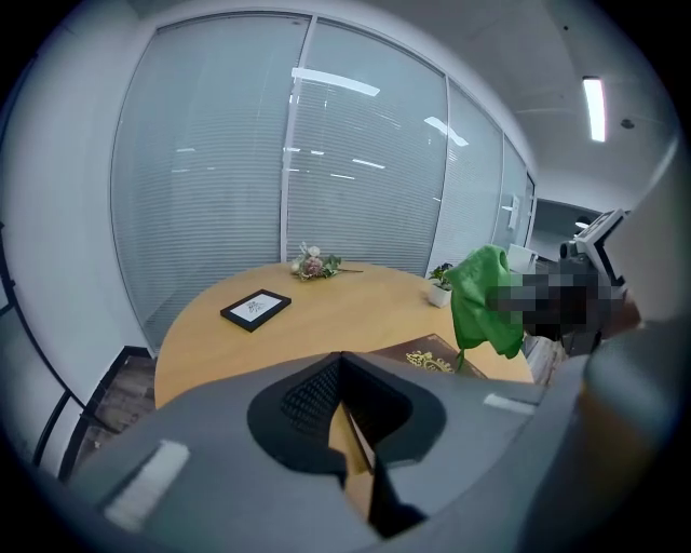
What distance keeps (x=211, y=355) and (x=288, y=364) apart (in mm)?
268

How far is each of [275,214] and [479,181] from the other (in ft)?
5.927

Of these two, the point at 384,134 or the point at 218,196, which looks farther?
the point at 384,134

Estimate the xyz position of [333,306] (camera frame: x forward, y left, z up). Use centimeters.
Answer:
(45.5, 2.7, -9.1)

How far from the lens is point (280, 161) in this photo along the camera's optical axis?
26.75 inches

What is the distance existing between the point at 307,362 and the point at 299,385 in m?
0.025

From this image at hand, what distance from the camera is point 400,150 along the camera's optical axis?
84.8 cm

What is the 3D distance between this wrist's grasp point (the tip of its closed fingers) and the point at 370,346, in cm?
23.3

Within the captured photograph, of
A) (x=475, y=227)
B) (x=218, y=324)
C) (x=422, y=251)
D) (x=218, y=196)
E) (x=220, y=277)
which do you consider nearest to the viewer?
(x=218, y=324)

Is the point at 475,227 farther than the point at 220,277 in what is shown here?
Yes

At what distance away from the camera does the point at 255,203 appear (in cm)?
70.9

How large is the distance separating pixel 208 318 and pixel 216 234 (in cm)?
56.7

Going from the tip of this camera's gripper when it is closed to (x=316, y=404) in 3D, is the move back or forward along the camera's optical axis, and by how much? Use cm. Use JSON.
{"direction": "back", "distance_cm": 3.5}

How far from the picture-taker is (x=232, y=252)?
74.1 cm

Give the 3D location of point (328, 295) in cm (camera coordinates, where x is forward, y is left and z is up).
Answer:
(51.5, 4.4, -6.8)

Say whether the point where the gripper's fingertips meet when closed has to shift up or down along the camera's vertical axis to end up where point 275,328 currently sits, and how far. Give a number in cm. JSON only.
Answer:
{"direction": "down", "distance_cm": 6.7}

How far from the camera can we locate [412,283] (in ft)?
2.284

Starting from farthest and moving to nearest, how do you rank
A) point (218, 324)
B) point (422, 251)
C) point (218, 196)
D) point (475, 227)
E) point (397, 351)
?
point (475, 227) → point (422, 251) → point (218, 196) → point (218, 324) → point (397, 351)

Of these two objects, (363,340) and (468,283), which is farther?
(363,340)

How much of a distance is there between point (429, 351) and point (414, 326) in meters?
0.148

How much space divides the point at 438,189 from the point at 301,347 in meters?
1.343

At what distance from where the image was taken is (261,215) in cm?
73.9

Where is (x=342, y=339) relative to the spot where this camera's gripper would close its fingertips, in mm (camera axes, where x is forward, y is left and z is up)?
(219, 7, -85)

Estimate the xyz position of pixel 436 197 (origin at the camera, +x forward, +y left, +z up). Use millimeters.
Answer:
(1056, -706, 580)

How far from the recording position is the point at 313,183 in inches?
30.40

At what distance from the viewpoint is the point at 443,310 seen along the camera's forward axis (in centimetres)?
48.5

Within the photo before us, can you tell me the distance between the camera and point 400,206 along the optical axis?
0.985 metres
